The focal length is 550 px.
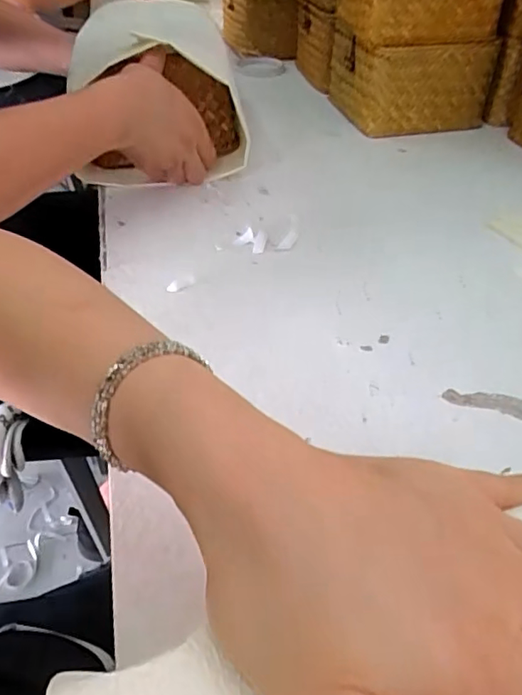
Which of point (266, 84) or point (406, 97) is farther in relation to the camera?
point (266, 84)

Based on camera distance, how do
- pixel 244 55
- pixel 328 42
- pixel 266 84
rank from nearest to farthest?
pixel 328 42 < pixel 266 84 < pixel 244 55

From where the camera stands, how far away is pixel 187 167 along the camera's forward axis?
0.587m

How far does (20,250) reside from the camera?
25.9cm

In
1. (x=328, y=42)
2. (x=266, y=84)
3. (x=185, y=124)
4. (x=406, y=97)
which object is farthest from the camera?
(x=266, y=84)

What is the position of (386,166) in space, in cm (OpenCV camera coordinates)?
(14.7, -21.2, 63.9)

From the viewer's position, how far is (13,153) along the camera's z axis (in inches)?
15.58

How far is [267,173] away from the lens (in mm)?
633

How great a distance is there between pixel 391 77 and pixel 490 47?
0.440 ft

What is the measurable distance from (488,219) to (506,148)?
0.216 metres

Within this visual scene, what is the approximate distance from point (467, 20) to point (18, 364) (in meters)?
0.698

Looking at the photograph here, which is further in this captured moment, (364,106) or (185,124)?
(364,106)

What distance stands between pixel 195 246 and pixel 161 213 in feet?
0.276

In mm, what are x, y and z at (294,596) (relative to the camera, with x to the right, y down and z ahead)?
(8, 63, 138)

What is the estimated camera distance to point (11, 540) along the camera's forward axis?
1.104 m

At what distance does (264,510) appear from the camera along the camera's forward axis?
5.86 inches

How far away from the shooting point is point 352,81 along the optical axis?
726 millimetres

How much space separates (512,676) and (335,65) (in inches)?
32.88

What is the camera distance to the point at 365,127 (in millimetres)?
727

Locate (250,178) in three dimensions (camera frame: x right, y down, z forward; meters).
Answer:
(-0.012, -0.193, 0.621)

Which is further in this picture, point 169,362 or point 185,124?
point 185,124

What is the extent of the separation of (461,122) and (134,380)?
2.350 feet

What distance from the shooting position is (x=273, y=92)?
88.5 cm
